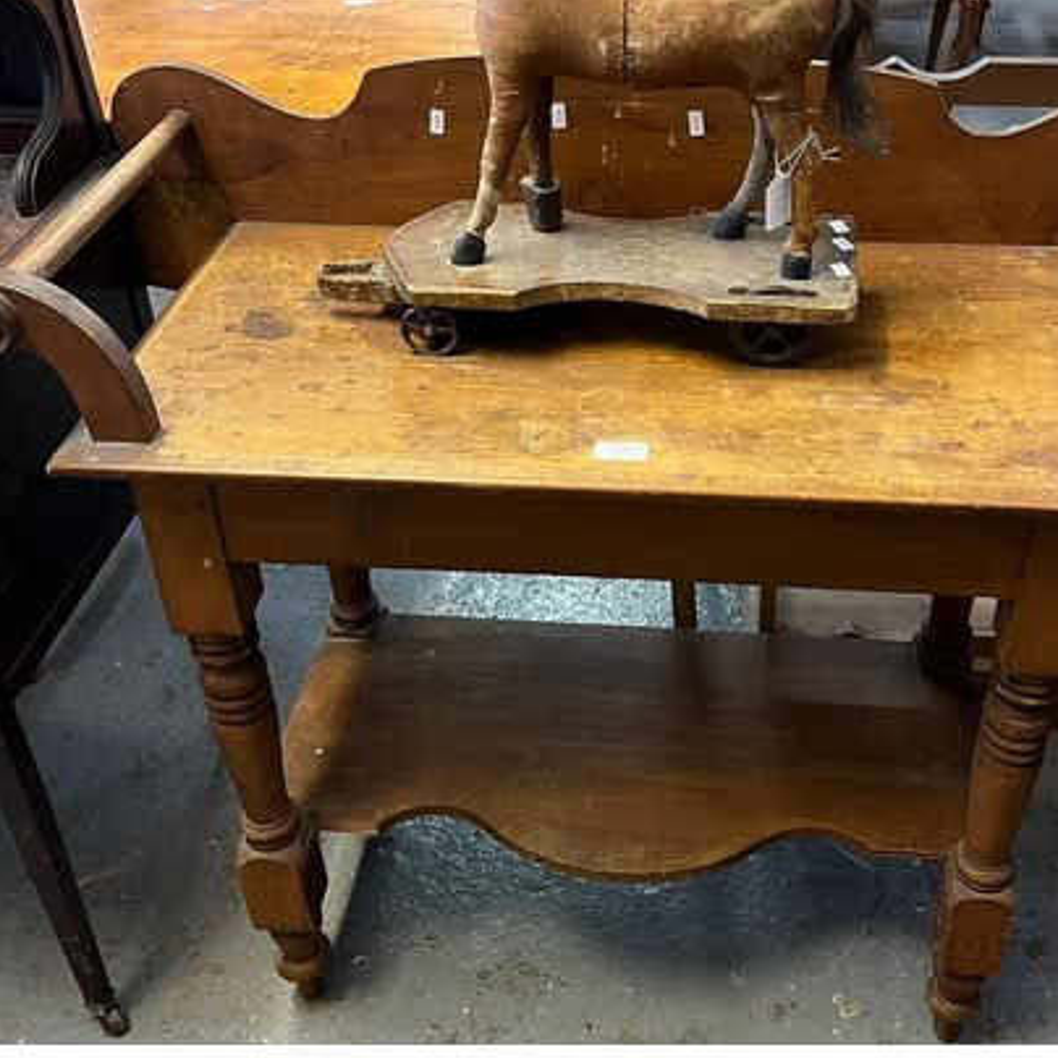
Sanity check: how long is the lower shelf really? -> 0.71 meters
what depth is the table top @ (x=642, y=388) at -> 1.68 meters
